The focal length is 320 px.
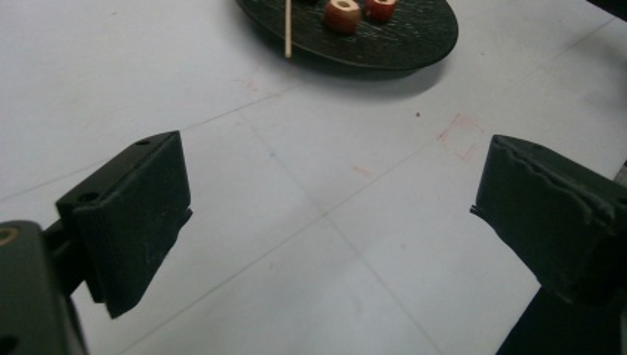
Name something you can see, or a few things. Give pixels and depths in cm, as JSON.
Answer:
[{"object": "plate", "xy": [414, 37], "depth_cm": 28.4}, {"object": "stick", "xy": [287, 28], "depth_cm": 23.6}]

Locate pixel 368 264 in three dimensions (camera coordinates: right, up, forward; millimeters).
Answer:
(30, -46, 172)

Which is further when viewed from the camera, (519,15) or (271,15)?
(519,15)

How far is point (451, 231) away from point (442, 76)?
0.155 m

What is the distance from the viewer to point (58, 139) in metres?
0.173

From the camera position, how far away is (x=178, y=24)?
0.817 feet

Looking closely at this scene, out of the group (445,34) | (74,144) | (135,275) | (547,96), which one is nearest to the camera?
(135,275)

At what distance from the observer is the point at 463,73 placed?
29.4 cm

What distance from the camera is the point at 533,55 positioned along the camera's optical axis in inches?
13.44

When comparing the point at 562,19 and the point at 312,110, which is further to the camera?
the point at 562,19

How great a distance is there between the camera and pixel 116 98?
0.646ft

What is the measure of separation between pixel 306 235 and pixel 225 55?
15.3cm

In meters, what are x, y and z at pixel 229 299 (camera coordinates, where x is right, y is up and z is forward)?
(-0.039, -0.056, 0.148)

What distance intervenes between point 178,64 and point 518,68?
317 mm

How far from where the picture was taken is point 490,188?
3.36 inches

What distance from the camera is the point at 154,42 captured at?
9.15 inches

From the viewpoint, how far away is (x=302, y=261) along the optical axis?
16.5cm

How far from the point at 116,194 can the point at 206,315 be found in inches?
3.87
